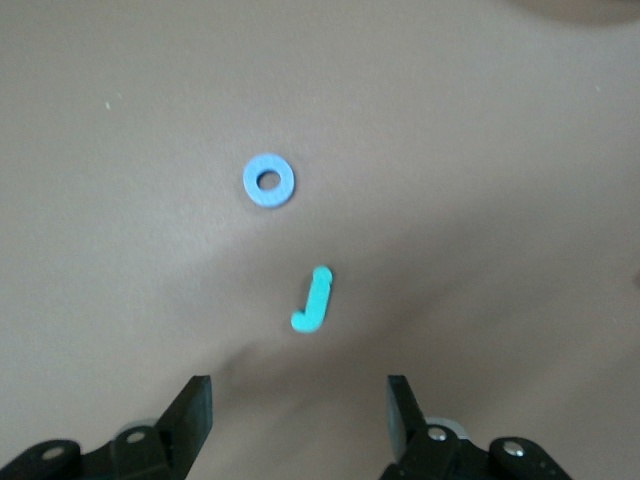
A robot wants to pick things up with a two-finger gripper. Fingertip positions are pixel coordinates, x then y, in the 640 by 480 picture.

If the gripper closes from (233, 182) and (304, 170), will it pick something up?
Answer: Yes

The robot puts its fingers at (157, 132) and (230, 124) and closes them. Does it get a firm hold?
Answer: No

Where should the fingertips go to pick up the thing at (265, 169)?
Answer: [[227, 201], [311, 163]]

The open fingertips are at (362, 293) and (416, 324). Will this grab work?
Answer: No

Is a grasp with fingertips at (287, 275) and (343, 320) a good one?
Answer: Yes

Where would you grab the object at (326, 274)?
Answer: [[284, 282], [347, 315]]

